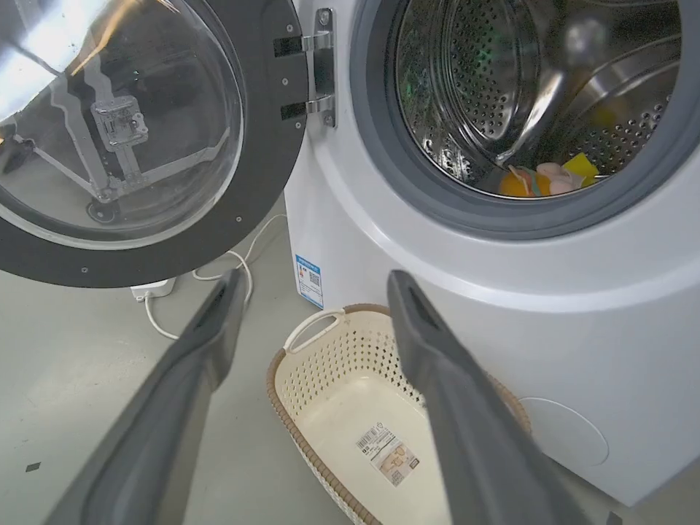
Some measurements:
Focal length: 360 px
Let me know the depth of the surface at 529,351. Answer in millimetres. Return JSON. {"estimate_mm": 452}
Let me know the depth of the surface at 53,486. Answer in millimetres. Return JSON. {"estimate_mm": 481}
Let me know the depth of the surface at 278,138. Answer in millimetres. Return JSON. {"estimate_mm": 458}
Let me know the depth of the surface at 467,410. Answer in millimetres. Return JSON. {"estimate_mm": 71}
